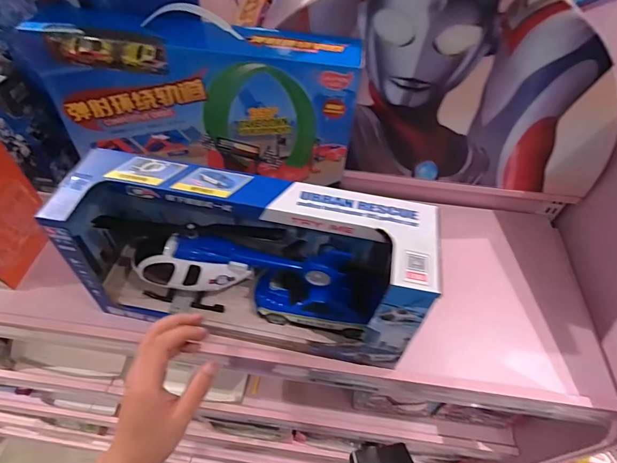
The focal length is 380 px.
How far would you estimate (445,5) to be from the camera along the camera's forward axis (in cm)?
43.7

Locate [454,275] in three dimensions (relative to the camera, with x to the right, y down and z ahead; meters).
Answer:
(0.222, 0.067, 0.580)

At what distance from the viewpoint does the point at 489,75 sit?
0.491 m

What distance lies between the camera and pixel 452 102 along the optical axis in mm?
527

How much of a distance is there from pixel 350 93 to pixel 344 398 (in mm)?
551

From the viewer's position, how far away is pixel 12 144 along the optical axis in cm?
57.2

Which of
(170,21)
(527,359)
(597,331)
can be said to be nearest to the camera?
(170,21)

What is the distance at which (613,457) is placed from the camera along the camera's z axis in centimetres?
66.1

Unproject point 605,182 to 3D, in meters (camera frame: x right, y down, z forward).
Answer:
(0.458, -0.076, 0.589)

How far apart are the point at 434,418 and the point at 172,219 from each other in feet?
1.892

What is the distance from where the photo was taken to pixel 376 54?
491 millimetres

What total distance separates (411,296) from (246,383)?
466 millimetres

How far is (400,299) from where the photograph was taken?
362mm

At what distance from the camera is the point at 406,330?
15.68 inches

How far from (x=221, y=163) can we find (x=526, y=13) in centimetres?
42.0

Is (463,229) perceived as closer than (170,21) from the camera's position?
No

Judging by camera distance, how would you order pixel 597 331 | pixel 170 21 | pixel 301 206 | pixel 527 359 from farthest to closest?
pixel 597 331 → pixel 527 359 → pixel 170 21 → pixel 301 206

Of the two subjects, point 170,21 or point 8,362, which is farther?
point 8,362

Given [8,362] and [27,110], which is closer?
[27,110]

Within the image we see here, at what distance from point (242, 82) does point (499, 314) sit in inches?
18.55

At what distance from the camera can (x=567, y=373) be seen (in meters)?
0.496

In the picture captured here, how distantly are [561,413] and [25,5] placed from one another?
2.801 ft

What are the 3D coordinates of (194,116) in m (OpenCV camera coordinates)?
(-0.150, -0.151, 0.504)
